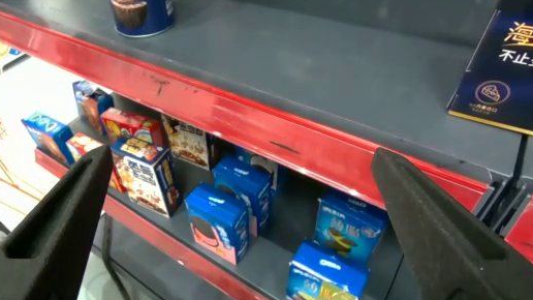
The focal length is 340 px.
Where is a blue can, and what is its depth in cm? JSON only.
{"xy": [140, 1], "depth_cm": 33.6}
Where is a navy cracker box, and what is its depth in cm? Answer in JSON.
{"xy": [503, 96], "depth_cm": 21.0}
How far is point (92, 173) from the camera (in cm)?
10.2
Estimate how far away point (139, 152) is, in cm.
62.2
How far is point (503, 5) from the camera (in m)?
0.184
